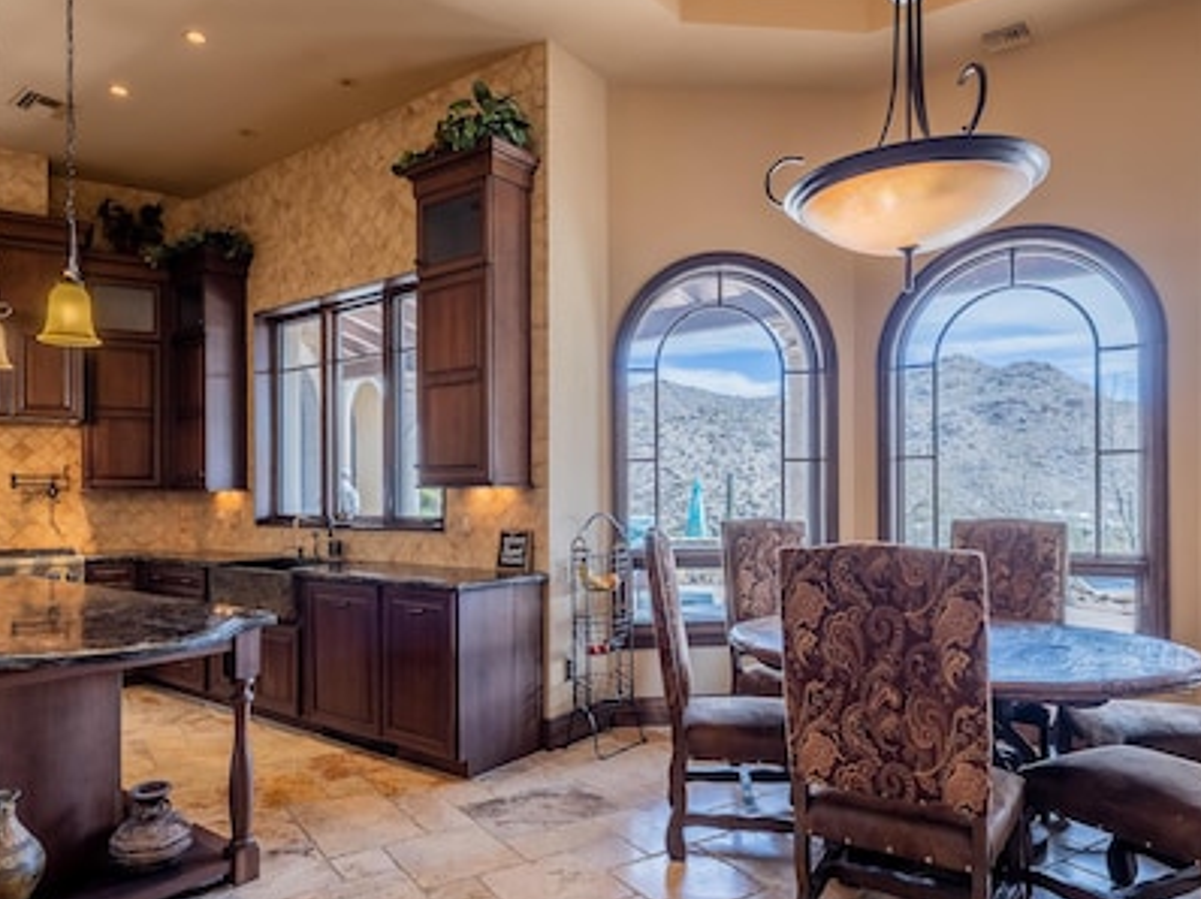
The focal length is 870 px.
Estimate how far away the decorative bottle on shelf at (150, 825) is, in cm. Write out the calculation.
Opposite edges: (150, 780), (150, 868)
Physical size: about 28.6 cm
Size in the image = 868 - 780 = 88 px
Depth = focal length * physical size / size in the image = 870 * 28.6 / 88 = 282.8 cm
